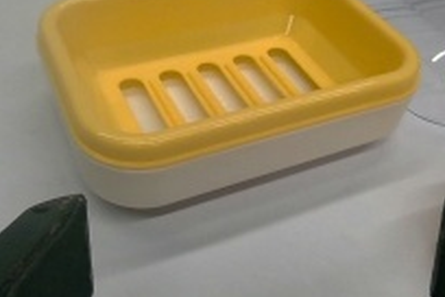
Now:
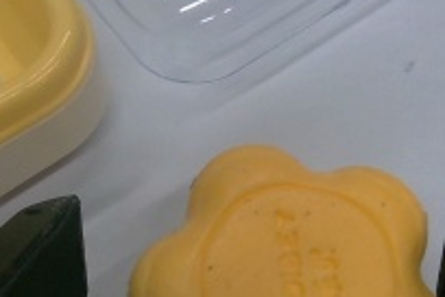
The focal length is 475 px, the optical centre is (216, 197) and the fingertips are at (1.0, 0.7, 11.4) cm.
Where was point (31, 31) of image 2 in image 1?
[356, 66]
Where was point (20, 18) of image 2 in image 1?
[352, 56]
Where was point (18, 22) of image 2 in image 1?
[346, 60]
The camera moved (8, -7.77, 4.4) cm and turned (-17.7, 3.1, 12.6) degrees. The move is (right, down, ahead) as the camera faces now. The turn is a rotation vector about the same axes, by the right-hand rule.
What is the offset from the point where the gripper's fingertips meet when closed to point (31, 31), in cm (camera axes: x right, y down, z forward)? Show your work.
Same point in image 1: (356, 66)
Lens distortion: small
Without the rotation = (356, 66) rotated by (17.7, -3.1, -12.6) degrees = (294, -139)
Shift in x = 294 − 31 = 263 px
Pixels from centre = 294 − 216 = 78 px
Depth = (focal length × move right − pixels from centre × move ahead) / shift = (475 × 8 − 78 × 4.4) / 263 = (3800 − 343.2) / 263 = 3456.8 / 263 = 13.1 cm
Right of the camera = (x − centre x) × depth / focal length = (31 − 216) × 13.1 / 475 = -5.1 cm
Down from the camera = (y − centre y) × depth / focal length = (31 − 197) × 13.1 / 475 = -4.6 cm
From the fingertips = (right, down, depth) − fingertips = (-5.1, -4.6, 13.1) − (1.0, 0.7, 11.4) = (-6.1, -5.3, 1.7) cm
Between the fingers? no
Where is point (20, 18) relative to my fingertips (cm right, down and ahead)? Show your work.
Same point in image 1: (352, 56)
Lens distortion: small
Without the rotation = (352, 56) rotated by (17.7, -3.1, -12.6) degrees = (288, -151)
Shift in x = 288 − 20 = 268 px
Pixels from centre = 288 − 216 = 72 px
Depth = (focal length × move right − pixels from centre × move ahead) / shift = (475 × 8 − 72 × 4.4) / 268 = (3800 − 316.8) / 268 = 3483.2 / 268 = 13.0 cm
Right of the camera = (x − centre x) × depth / focal length = (20 − 216) × 13.0 / 475 = -5.4 cm
Down from the camera = (y − centre y) × depth / focal length = (18 − 197) × 13.0 / 475 = -4.9 cm
From the fingertips = (right, down, depth) − fingertips = (-5.4, -4.9, 13.0) − (1.0, 0.7, 11.4) = (-6.4, -5.6, 1.6) cm
Between the fingers? no
